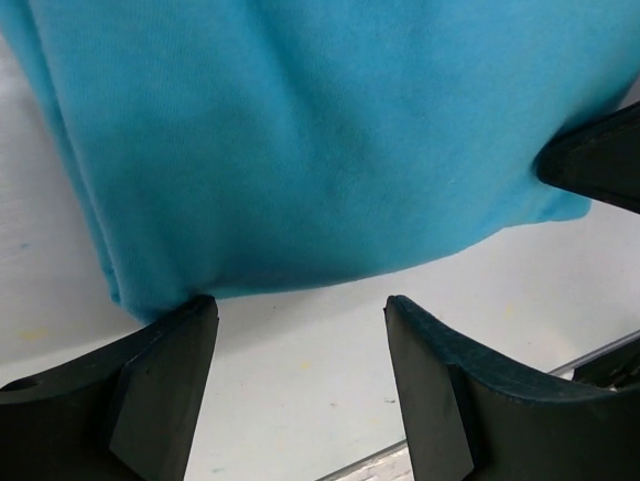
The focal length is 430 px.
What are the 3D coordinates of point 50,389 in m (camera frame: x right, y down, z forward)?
(-0.044, 0.024, 0.069)

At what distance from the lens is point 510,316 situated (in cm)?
26.0

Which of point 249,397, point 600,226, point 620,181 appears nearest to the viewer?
point 620,181

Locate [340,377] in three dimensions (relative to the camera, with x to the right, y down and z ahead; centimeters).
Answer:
(1.1, 7.1, 22.1)

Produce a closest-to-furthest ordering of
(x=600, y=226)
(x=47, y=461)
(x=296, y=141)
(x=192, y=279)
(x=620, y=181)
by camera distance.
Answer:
(x=47, y=461) → (x=296, y=141) → (x=192, y=279) → (x=620, y=181) → (x=600, y=226)

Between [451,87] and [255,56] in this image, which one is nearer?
[255,56]

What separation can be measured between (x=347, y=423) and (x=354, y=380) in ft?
0.152

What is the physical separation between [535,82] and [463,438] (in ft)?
0.345

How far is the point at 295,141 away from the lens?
10.6cm

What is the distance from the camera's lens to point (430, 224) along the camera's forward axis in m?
0.145

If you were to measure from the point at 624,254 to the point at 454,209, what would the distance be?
196 mm

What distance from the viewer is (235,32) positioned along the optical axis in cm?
8.5

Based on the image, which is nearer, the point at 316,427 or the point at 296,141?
the point at 296,141

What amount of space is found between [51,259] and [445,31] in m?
0.118

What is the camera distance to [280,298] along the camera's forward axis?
0.165m

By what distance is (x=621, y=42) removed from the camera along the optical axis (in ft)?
0.437

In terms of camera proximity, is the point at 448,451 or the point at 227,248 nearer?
the point at 448,451

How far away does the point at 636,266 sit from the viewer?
296 mm

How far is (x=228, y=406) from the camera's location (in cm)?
19.4

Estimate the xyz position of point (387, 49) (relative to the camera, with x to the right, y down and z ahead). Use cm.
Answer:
(1.5, -4.4, 10.0)

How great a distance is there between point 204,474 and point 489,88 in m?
0.224

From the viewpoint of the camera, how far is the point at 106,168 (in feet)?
0.303
